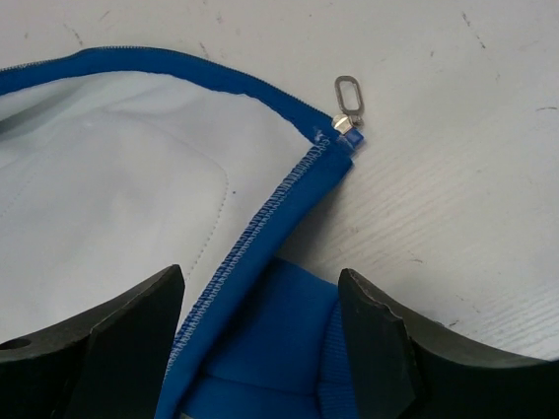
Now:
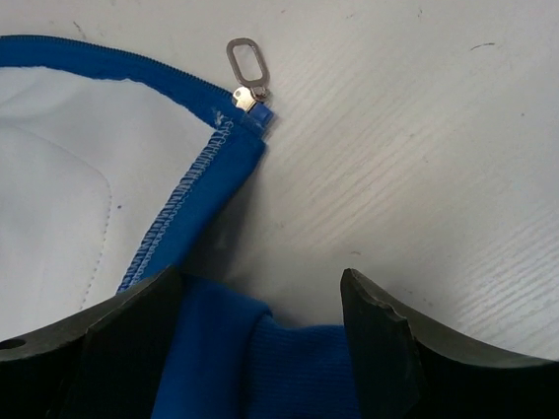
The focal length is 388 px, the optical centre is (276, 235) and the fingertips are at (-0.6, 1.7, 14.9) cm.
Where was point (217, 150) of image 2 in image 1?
[313, 160]
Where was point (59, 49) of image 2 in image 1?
[184, 63]
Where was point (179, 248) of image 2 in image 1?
[279, 233]
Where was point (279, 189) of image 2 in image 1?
[359, 200]
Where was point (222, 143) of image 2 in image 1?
[318, 156]
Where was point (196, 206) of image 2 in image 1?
[295, 201]
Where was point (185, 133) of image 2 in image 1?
[289, 144]
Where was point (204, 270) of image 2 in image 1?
[294, 256]
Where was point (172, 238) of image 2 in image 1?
[274, 223]
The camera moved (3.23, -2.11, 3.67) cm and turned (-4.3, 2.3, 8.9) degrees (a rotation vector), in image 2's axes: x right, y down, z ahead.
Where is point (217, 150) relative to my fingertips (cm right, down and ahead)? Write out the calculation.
Same point in image 1: (313, 160)
Lens distortion: small
With the camera's turn undone = (313, 160) rotated by (4.3, -2.3, -8.9) degrees = (283, 126)
Shift in x = 283 - 217 = 66 px
Pixels from centre = 283 - 276 = 7 px
Depth = (focal length * move right - pixels from centre * move ahead) / shift = (388 * 3.23 - 7 * 3.67) / 66 = (1253.24 - 25.69) / 66 = 1227.55 / 66 = 18.6 cm
Right of the camera = (x - centre x) * depth / focal length = (217 - 276) * 18.6 / 388 = -2.8 cm
Down from the camera = (y - centre y) * depth / focal length = (150 - 235) * 18.6 / 388 = -4.1 cm
Offset = (right, down, depth) - fingertips = (-2.8, -4.1, 18.6) - (-0.6, 1.7, 14.9) = (-2.2, -5.8, 3.7) cm
Between the fingers? no
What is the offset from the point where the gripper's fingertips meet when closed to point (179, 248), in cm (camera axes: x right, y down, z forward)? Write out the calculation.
Same point in image 1: (279, 233)
Lens distortion: small
With the camera's turn undone = (279, 233) rotated by (4.3, -2.3, -8.9) degrees = (261, 205)
Shift in x = 261 - 179 = 82 px
Pixels from centre = 261 - 276 = -15 px
Depth = (focal length * move right - pixels from centre * move ahead) / shift = (388 * 3.23 - (-15) * 3.67) / 82 = (1253.24 - (-55.05)) / 82 = 1308.29 / 82 = 16.0 cm
Right of the camera = (x - centre x) * depth / focal length = (179 - 276) * 16.0 / 388 = -4.0 cm
Down from the camera = (y - centre y) * depth / focal length = (248 - 235) * 16.0 / 388 = 0.5 cm
Offset = (right, down, depth) - fingertips = (-4.0, 0.5, 16.0) - (-0.6, 1.7, 14.9) = (-3.4, -1.2, 1.1) cm
Between the fingers? maybe
